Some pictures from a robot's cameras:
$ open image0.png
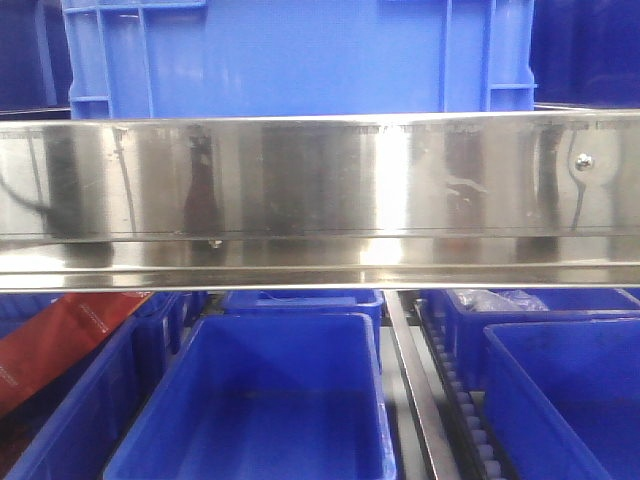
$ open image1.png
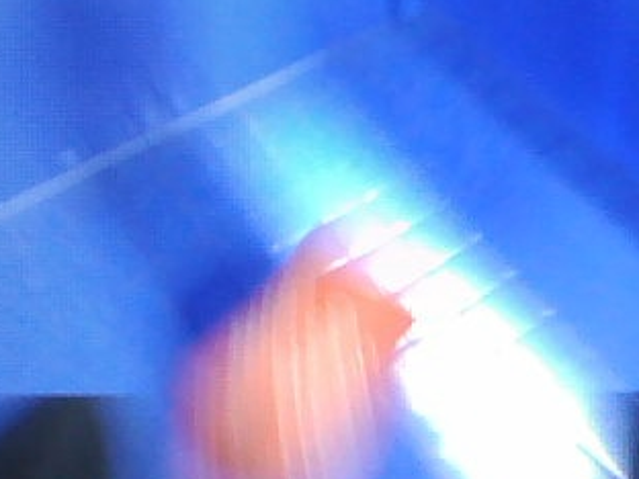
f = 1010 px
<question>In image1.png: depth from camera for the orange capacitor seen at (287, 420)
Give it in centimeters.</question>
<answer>31.4 cm</answer>
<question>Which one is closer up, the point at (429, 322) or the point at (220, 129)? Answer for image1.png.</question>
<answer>the point at (429, 322)</answer>
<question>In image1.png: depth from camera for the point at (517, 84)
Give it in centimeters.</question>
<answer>38.7 cm</answer>
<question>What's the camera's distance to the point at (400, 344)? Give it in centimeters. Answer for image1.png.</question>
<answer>35.3 cm</answer>
